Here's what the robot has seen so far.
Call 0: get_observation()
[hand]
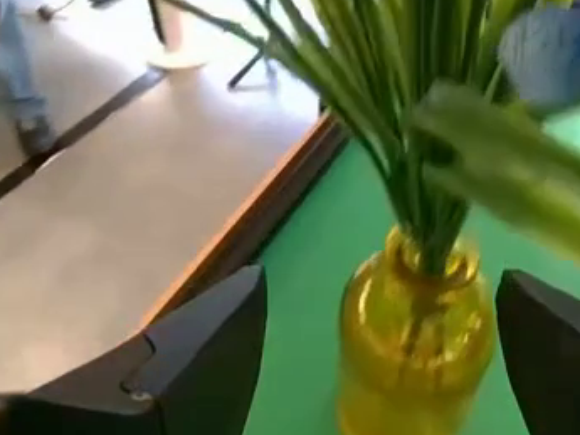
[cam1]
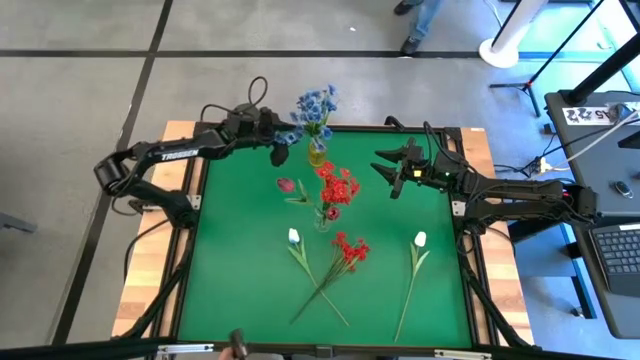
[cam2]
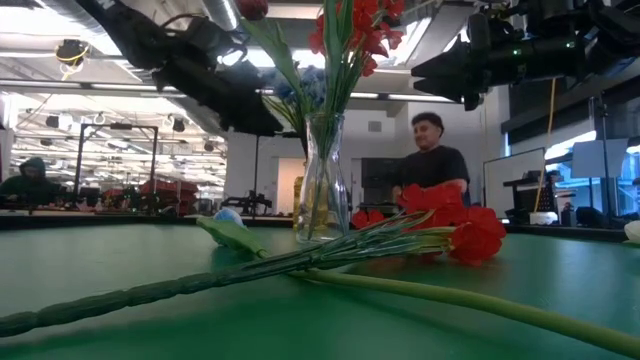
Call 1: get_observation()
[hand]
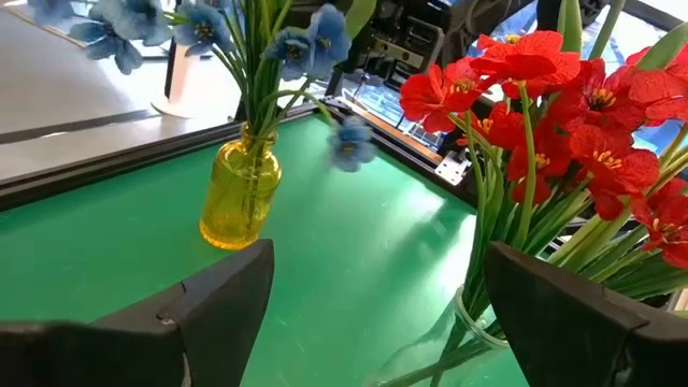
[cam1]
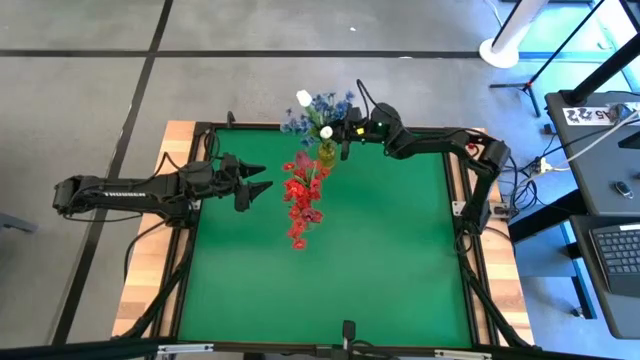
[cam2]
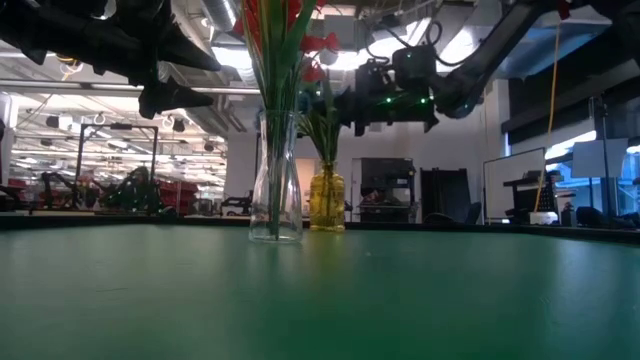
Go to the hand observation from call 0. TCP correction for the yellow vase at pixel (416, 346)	Right by 19 millimetres; down by 66 millimetres
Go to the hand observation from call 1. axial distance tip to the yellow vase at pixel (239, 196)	210 millimetres
